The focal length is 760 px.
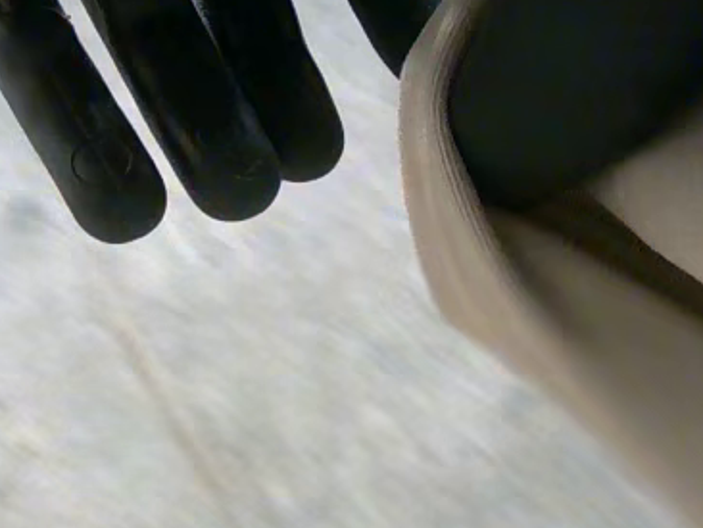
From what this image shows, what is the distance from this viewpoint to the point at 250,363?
0.788 meters

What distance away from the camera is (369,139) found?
0.961m

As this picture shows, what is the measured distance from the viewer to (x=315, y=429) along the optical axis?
760 mm

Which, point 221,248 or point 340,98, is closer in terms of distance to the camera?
point 221,248

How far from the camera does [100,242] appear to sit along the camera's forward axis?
84.1cm

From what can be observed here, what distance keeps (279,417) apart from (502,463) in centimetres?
22.6

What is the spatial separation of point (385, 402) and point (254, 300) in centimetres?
17.9

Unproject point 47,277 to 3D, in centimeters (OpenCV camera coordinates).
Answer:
(-33.3, 1.5, 81.1)

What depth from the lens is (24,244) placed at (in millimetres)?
828

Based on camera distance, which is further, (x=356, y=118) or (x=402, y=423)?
(x=356, y=118)

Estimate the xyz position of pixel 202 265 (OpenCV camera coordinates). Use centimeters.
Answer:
(-16.7, 0.2, 84.0)

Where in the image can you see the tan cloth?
(661, 356)

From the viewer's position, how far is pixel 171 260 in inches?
33.06

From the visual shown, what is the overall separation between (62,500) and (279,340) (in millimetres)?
259

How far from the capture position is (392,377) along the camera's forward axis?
31.45 inches

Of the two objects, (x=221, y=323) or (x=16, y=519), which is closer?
(x=16, y=519)

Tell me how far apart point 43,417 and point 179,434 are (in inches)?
5.31

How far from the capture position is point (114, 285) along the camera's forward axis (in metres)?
0.815
